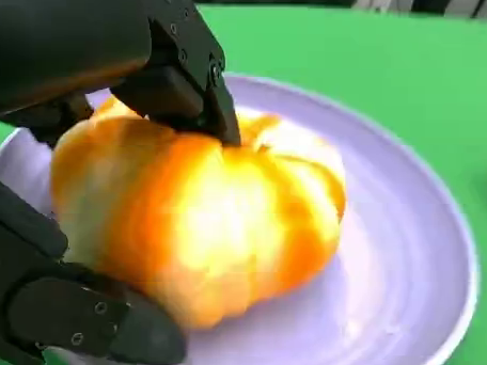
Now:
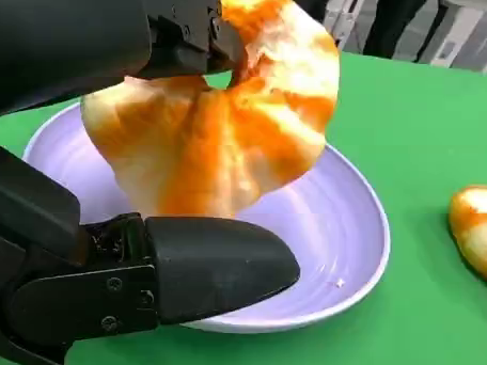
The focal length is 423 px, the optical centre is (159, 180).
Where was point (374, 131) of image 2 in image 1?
[423, 91]
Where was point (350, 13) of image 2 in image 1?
out of view
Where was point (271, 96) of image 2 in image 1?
moved
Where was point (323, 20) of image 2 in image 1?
out of view
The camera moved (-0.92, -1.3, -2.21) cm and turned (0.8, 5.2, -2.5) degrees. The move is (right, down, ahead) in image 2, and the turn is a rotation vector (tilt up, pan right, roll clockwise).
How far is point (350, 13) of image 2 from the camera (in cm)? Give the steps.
Match in image 1: out of view, so can't triangulate
Depth ~ 93.2 cm
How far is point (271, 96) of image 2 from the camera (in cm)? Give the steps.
Match in image 1: it moved, so can't triangulate
Depth ~ 15.5 cm
